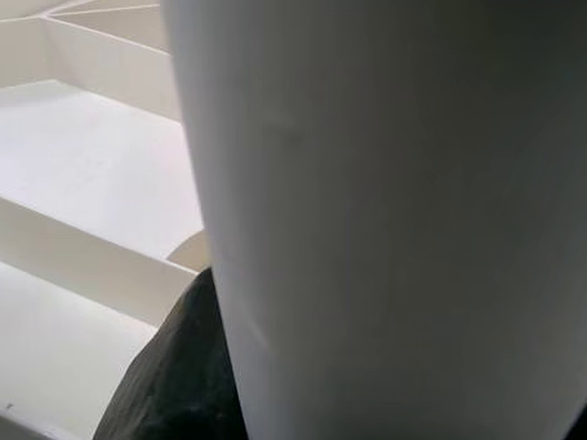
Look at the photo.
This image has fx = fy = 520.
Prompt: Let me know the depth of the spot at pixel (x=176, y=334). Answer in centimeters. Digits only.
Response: 6.6

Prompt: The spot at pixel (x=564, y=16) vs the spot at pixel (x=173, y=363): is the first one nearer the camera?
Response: yep

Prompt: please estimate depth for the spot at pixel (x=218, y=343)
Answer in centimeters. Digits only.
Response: 6.5

